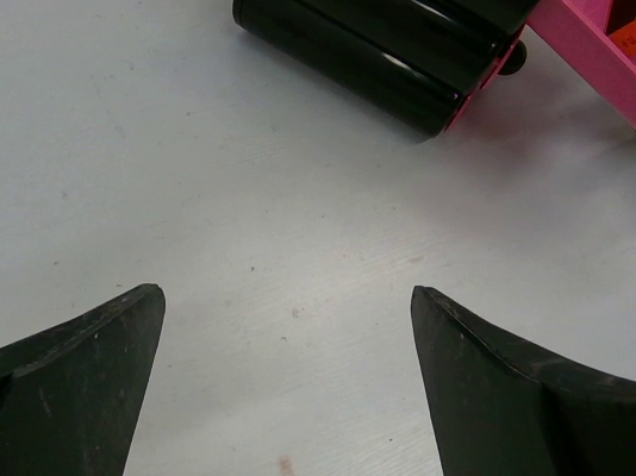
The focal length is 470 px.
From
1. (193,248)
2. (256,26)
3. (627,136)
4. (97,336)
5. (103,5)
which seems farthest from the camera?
(627,136)

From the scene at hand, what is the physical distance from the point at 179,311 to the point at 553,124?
14.02 inches

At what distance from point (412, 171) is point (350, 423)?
0.658 ft

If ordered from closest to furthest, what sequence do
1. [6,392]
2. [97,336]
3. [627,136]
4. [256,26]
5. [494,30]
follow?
[6,392] → [97,336] → [494,30] → [256,26] → [627,136]

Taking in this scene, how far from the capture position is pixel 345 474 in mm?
308

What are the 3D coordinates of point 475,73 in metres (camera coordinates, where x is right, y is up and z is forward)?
(0.100, 0.105, 0.301)

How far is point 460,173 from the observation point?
1.287 feet

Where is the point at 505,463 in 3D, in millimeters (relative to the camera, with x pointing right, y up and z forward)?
(32, -39, 80)

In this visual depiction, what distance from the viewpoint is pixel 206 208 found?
350 millimetres

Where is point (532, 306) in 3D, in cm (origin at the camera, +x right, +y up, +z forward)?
(16.6, -5.3, 36.5)

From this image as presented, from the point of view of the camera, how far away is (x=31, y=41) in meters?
0.371

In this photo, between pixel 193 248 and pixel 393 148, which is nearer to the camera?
pixel 193 248

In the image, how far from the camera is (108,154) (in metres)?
0.352

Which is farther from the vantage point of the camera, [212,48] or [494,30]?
[212,48]

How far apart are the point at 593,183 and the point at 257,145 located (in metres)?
0.289

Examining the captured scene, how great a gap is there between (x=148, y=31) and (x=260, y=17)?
0.345 ft

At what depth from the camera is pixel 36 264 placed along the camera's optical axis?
319 mm

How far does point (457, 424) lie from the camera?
0.347 feet

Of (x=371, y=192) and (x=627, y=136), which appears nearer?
(x=371, y=192)

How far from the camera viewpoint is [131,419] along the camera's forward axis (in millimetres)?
124

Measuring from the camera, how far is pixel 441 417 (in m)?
0.119

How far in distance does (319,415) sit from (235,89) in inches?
10.33

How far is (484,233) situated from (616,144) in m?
0.163
